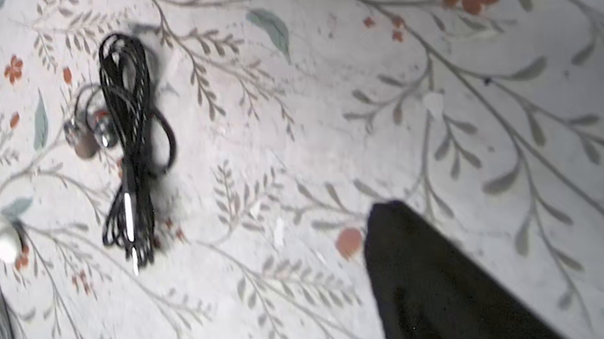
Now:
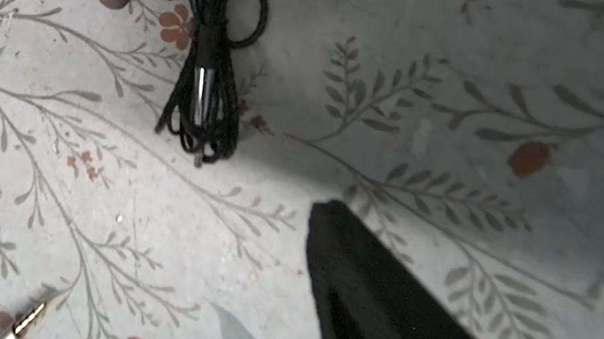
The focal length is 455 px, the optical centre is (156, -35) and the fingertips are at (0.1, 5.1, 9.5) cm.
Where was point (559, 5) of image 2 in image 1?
[344, 118]
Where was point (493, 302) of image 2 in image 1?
out of view
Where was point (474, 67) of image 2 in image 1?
[302, 172]
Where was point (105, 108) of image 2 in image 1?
[91, 234]
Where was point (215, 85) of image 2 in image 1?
[138, 206]
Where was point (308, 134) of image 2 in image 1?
[210, 239]
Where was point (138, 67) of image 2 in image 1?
[107, 200]
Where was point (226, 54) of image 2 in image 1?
[144, 182]
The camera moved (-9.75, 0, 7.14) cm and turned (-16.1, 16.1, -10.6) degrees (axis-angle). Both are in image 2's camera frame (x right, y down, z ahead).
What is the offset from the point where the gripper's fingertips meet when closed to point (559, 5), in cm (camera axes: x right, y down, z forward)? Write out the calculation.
Same point in image 1: (344, 118)
Lens distortion: small
With the camera's turn undone = (344, 118) rotated by (16.1, -16.1, 10.6) degrees = (184, -4)
Shift in x = 184 - 559 = -375 px
Pixels from centre = 184 - 156 = 28 px
Depth = (focal length * move right - pixels from centre * move ahead) / shift = (455 * (-9.75) - 28 * 7.14) / (-375) = (-4436.25 - 199.92) / (-375) = -4636.17 / (-375) = 12.4 cm
Right of the camera = (x - centre x) * depth / focal length = (559 - 156) * 12.4 / 455 = 11.0 cm
Down from the camera = (y - centre y) * depth / focal length = (5 - (-35)) * 12.4 / 455 = 1.1 cm
From the fingertips = (right, down, depth) - fingertips = (11.0, 1.1, 12.4) - (0.1, 5.1, 9.5) = (10.9, -4.0, 2.9) cm
Would closing now pinch that exact spot? no
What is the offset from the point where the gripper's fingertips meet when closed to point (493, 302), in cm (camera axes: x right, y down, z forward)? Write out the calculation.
Same point in image 1: out of view, so can't triangulate
Depth by eye ≈ 12.4 cm
Right of the camera ≈ 9.2 cm
Down from the camera ≈ 8.6 cm
From the fingertips = (right, down, depth) - fingertips = (9.2, 8.6, 12.4) - (0.1, 5.1, 9.5) = (9.1, 3.5, 2.9) cm
Would closing now pinch that exact spot? no
